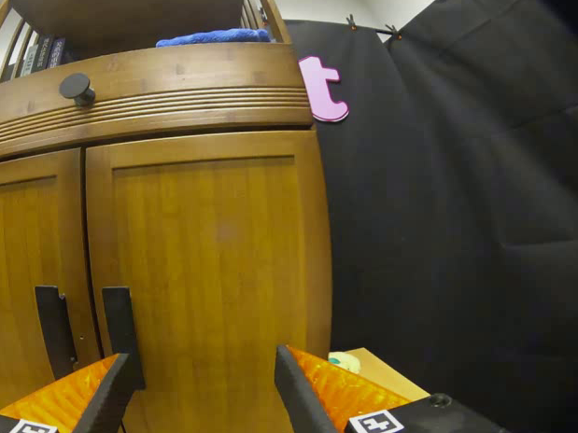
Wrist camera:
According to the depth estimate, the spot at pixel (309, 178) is 35.0 cm from the camera.
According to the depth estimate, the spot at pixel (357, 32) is 108.8 cm from the camera.
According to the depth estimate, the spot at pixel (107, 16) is 52.5 cm from the camera.
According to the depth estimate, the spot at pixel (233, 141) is 33.0 cm from the camera.
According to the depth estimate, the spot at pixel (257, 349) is 33.0 cm from the camera.
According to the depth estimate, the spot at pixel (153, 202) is 30.5 cm from the camera.
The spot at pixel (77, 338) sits 26.6 cm from the camera.
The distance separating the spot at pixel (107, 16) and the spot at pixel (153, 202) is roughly 72.1 cm.
